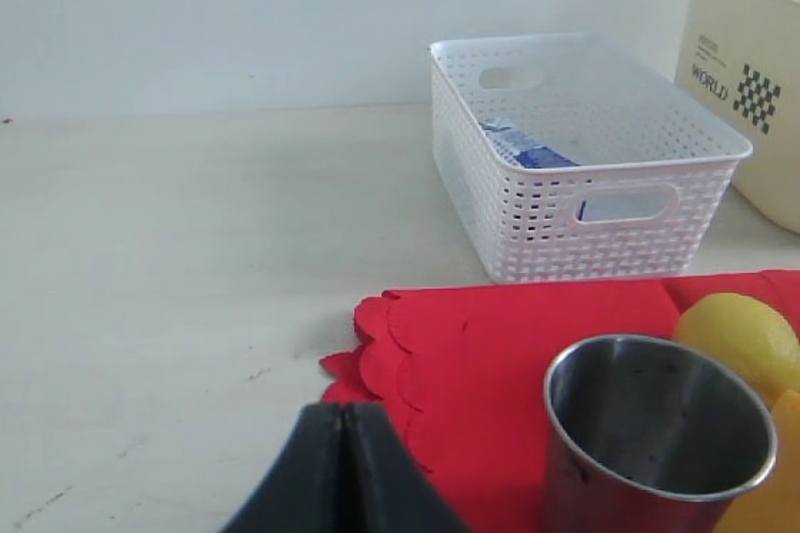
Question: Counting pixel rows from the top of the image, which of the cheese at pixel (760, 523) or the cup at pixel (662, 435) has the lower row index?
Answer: the cup

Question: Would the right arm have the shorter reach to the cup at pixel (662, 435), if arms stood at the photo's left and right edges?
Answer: yes

